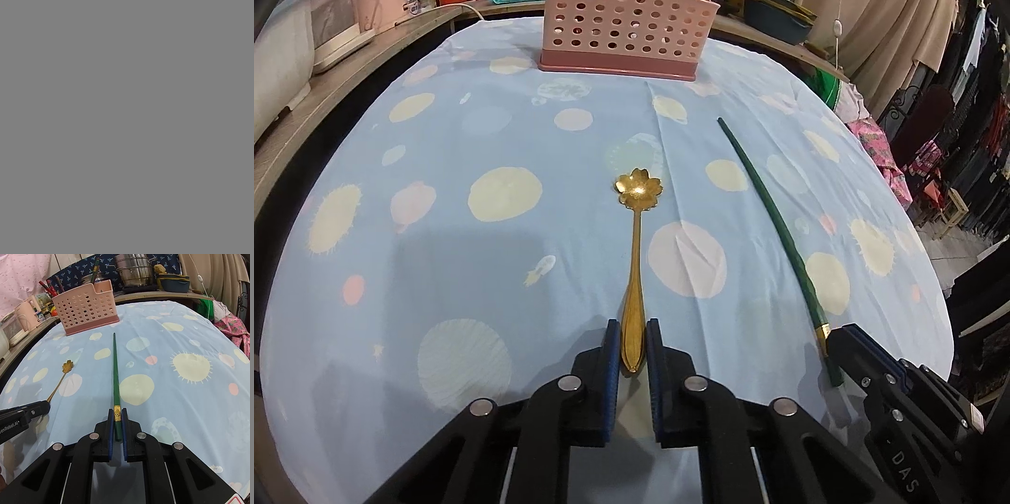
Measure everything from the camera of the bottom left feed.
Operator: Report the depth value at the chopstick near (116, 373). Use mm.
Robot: 169 mm
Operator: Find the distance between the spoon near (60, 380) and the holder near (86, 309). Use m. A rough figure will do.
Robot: 0.23 m
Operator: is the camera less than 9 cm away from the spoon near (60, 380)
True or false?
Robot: false
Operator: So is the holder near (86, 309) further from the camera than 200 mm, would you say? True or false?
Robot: true
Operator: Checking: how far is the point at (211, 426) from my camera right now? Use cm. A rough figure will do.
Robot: 10 cm
